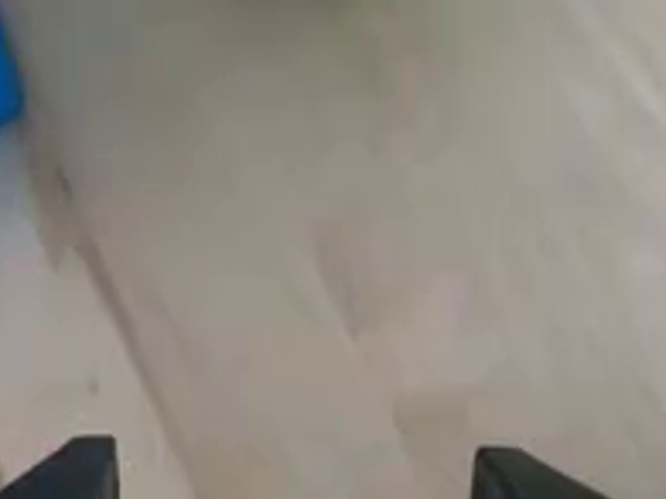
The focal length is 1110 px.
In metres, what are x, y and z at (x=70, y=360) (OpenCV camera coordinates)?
(-0.064, 0.027, 0.264)

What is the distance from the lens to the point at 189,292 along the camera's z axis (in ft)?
0.839

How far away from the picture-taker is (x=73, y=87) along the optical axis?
10.92 inches

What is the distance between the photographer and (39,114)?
28.0 cm

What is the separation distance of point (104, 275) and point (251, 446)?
5.7cm

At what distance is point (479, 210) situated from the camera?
237mm

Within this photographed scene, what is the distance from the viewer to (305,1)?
10.22 inches

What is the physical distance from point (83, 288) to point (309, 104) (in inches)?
2.77

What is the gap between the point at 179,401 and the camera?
0.252 meters

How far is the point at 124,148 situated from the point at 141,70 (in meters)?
0.020

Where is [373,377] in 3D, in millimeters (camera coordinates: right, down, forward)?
(8, 27, 238)

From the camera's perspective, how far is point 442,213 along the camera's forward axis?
9.44 inches

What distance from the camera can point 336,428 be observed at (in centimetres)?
23.9

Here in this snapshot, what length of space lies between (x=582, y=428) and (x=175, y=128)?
11.6cm

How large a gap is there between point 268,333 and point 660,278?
83 mm

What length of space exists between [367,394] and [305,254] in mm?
34

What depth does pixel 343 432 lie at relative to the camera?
0.238 m

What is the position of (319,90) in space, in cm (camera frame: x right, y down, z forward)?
(-0.4, -3.6, 25.5)
